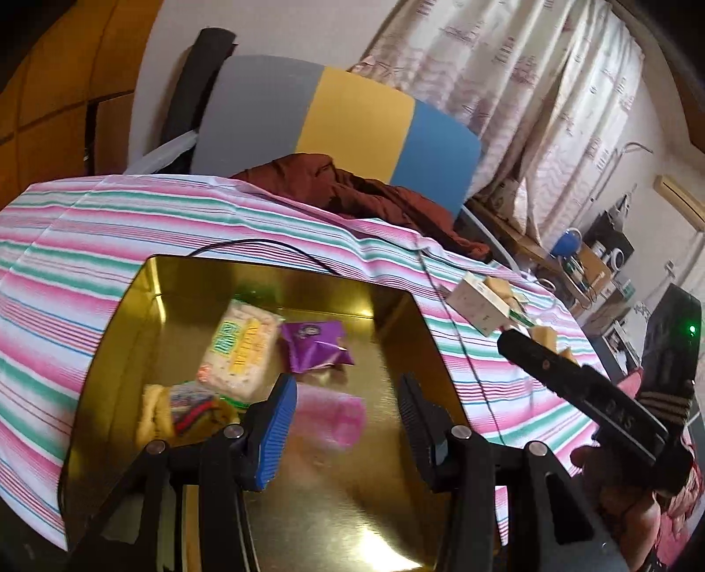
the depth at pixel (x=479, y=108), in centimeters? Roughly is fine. Approx. 90 cm.
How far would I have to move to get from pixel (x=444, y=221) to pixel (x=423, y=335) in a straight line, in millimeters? Approx. 527 mm.
